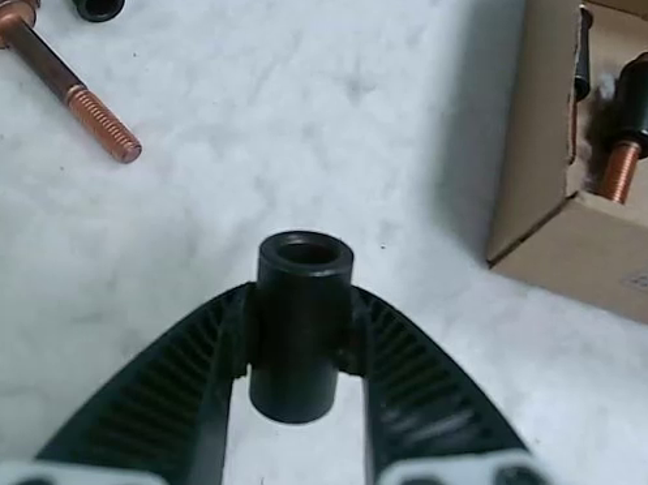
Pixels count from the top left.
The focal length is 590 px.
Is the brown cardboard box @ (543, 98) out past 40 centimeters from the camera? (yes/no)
No
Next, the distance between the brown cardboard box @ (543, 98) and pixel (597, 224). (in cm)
5.6 centimeters
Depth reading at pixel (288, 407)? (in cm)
12.9 centimeters
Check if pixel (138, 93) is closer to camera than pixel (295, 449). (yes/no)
No
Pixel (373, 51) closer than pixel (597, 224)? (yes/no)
No
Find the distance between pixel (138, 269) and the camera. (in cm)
18.1 centimeters
